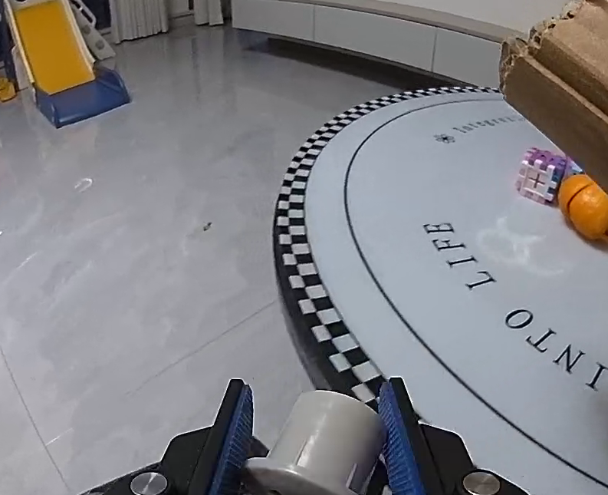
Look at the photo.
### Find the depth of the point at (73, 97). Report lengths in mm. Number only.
1953

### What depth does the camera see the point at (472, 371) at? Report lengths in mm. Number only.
249

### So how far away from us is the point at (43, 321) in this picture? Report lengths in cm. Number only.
85.9

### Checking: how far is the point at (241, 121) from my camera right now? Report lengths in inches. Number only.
66.2

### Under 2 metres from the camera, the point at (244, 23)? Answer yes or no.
no

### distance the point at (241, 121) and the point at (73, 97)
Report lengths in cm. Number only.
92.0

